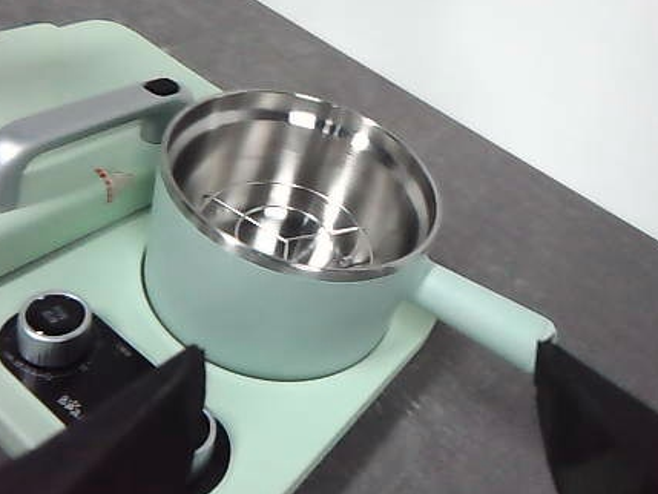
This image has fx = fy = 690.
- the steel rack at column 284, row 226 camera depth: 16.5 inches.
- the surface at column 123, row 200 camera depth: 16.6 inches.
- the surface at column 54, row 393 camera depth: 13.4 inches.
